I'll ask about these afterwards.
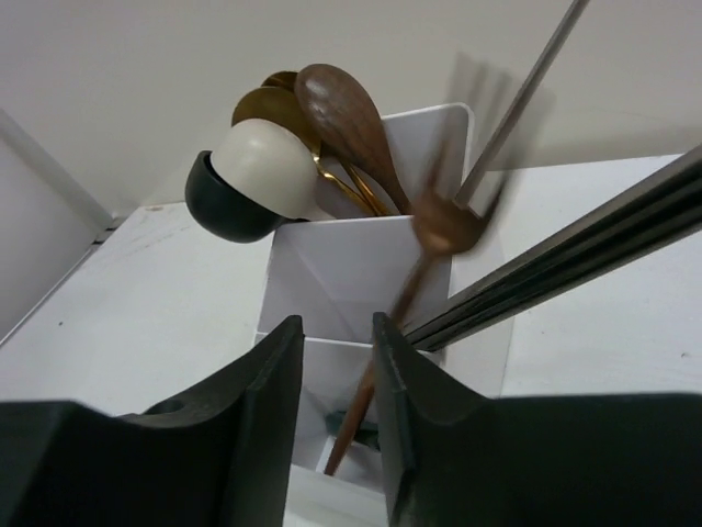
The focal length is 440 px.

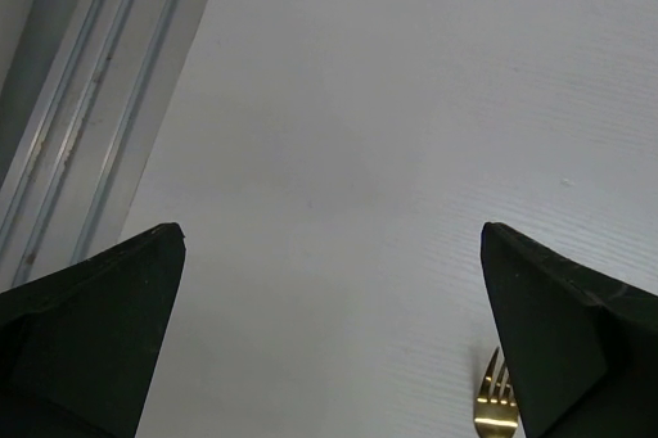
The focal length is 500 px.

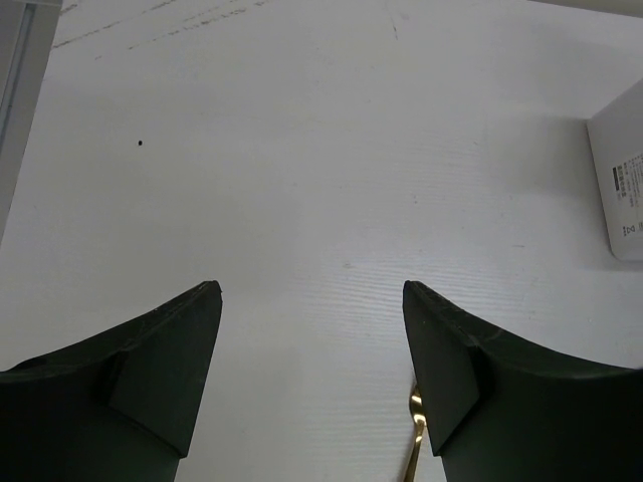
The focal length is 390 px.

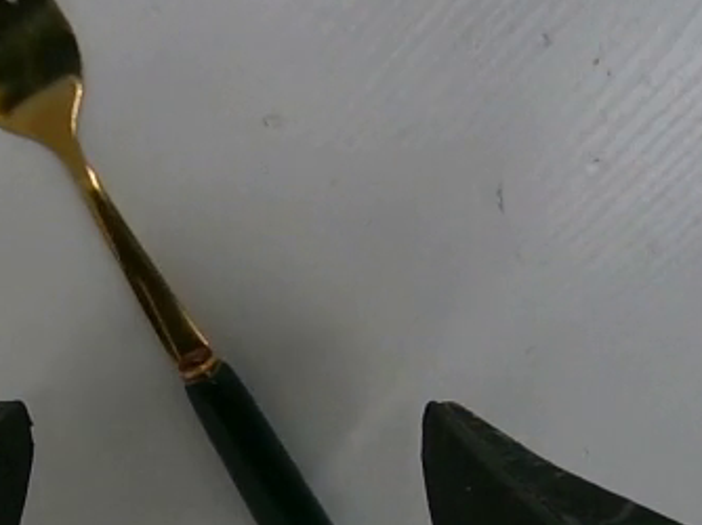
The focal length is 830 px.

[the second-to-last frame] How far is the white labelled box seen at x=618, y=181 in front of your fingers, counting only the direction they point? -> 17.0 centimeters
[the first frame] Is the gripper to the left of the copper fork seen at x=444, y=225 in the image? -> yep
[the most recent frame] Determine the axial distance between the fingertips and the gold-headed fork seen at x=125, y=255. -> 2.9 centimeters
